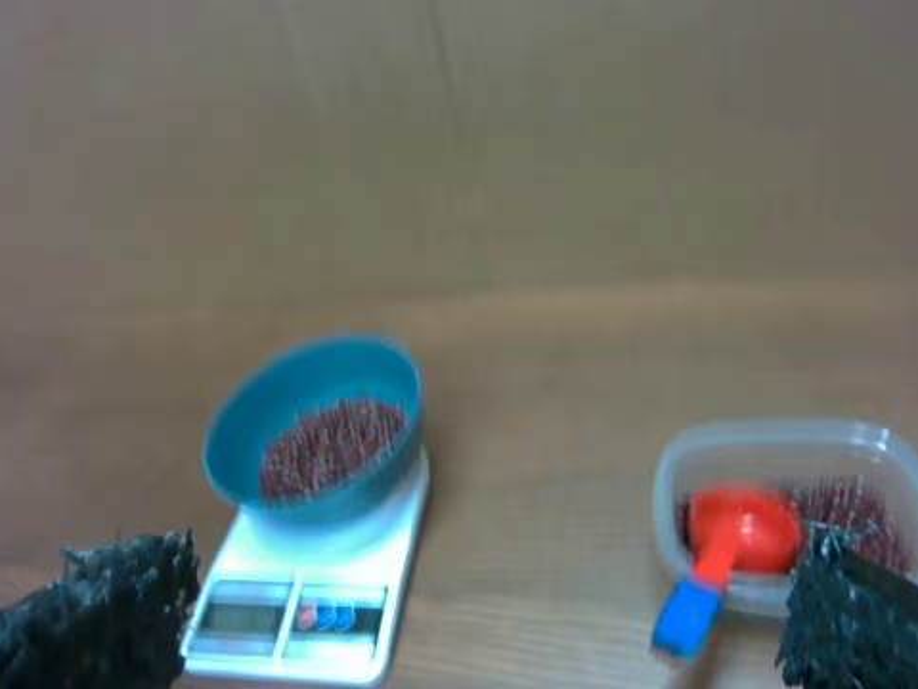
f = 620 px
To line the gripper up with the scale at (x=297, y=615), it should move 14.2 centimetres to the left and 28.3 centimetres down.
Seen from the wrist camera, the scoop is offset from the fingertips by 15.3 centimetres to the right.
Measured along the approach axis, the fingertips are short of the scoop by 22.8 centimetres.
